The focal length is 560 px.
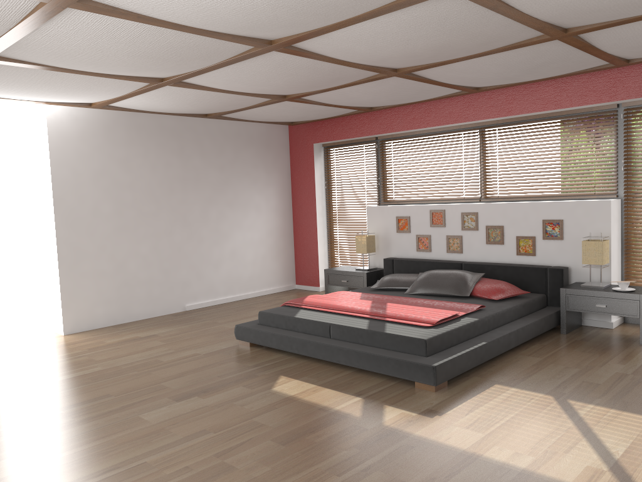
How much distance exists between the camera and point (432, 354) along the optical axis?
13.0 feet

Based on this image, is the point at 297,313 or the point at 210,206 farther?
the point at 210,206

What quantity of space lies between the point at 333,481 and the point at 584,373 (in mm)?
2286

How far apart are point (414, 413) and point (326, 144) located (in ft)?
16.8

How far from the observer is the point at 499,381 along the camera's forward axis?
388 centimetres

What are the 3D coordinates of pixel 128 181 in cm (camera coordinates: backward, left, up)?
(-639, 221, 69)

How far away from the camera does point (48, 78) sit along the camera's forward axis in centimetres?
432

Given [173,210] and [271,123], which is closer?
[173,210]

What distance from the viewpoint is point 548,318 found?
5026mm

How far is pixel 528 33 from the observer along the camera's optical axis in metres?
3.75

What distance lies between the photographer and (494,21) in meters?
3.38

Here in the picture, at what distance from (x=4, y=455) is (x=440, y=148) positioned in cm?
530

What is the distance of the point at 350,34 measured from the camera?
3517 millimetres

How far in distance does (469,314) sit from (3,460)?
11.2 ft

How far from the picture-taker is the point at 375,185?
289 inches

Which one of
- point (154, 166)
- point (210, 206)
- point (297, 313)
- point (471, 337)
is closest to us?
point (471, 337)

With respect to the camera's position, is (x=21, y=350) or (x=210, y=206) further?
(x=210, y=206)

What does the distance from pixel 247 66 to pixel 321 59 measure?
0.57 metres

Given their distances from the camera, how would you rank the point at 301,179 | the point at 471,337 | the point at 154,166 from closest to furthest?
the point at 471,337 < the point at 154,166 < the point at 301,179

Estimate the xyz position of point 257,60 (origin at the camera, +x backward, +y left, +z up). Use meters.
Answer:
(-4.12, 0.47, 1.34)

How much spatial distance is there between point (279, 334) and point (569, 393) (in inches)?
90.4

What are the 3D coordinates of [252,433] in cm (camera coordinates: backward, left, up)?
(-320, 40, -111)

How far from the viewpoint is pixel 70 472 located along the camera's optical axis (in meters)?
2.83
